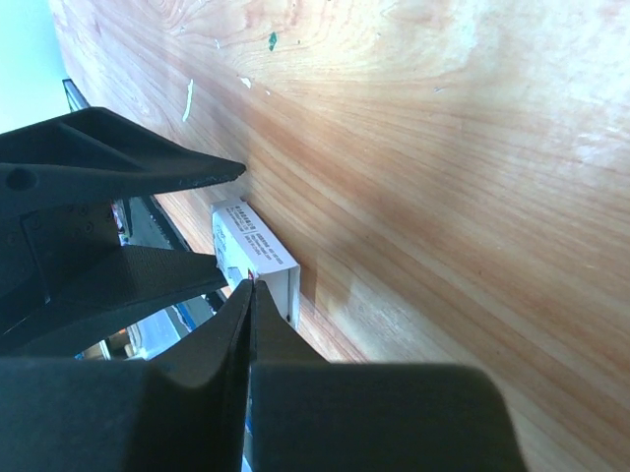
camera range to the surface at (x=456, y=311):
103 millimeters
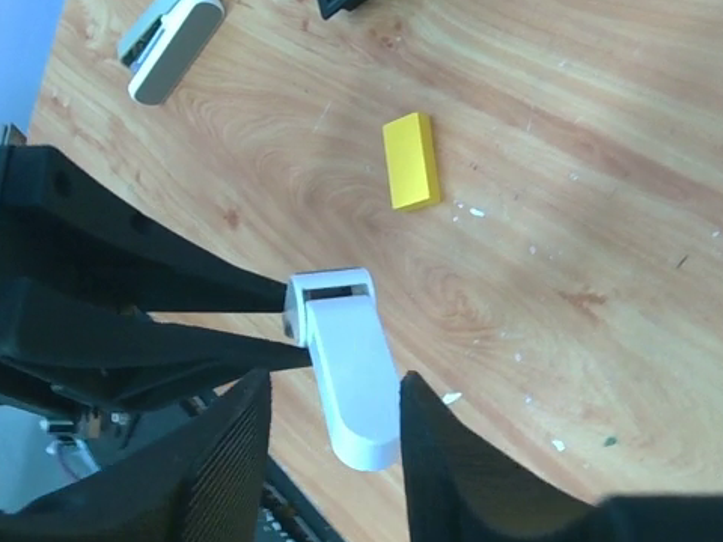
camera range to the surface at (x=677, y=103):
287 millimeters
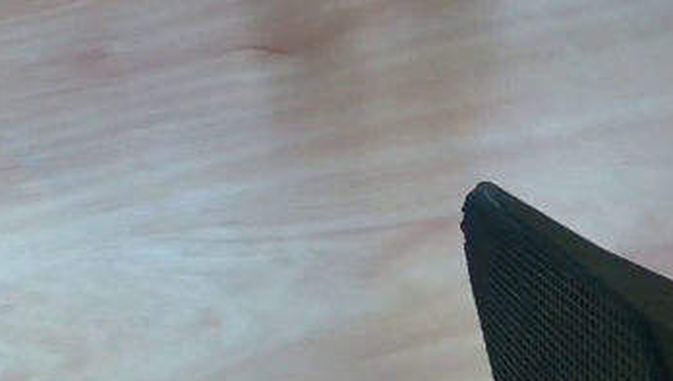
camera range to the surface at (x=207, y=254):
264 millimeters
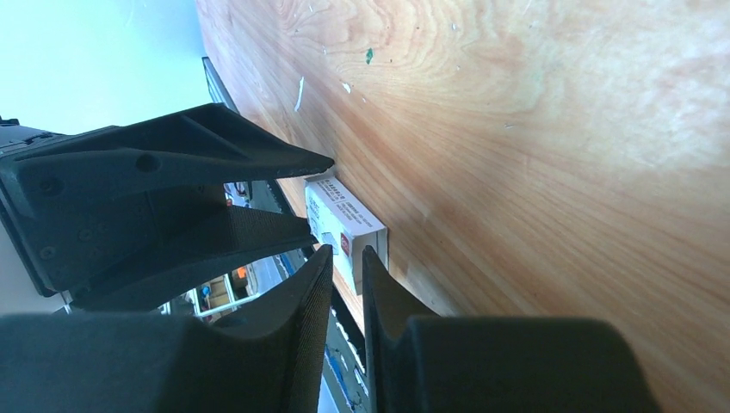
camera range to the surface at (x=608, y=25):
58 millimeters
